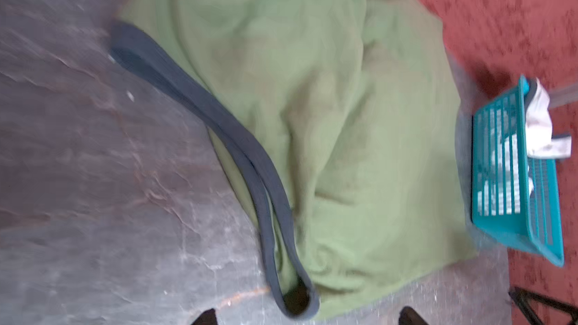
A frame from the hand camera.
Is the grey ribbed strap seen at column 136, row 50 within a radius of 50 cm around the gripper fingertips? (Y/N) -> Y
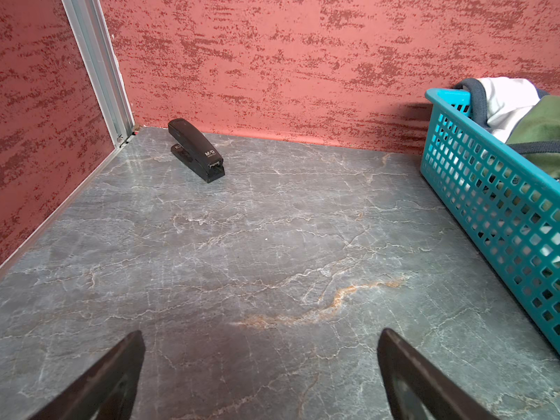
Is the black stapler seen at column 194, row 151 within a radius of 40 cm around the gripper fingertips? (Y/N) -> Y
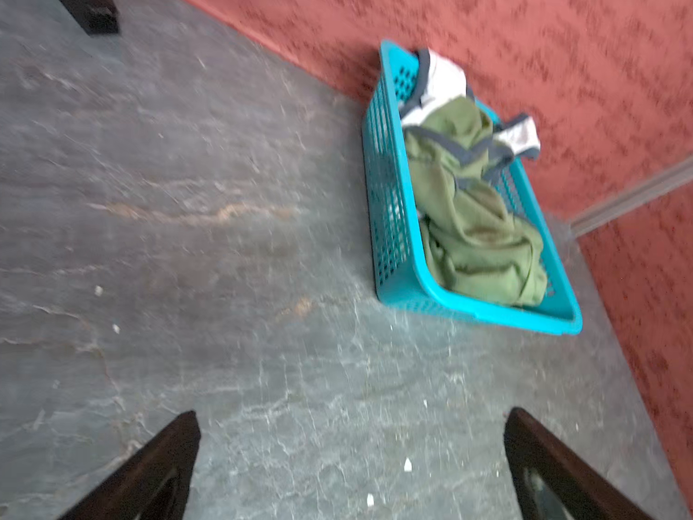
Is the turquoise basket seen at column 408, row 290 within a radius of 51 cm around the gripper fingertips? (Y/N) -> Y
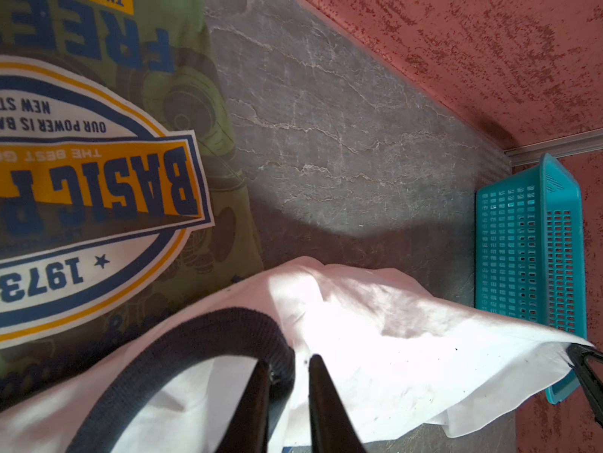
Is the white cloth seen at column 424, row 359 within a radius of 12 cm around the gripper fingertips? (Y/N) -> N
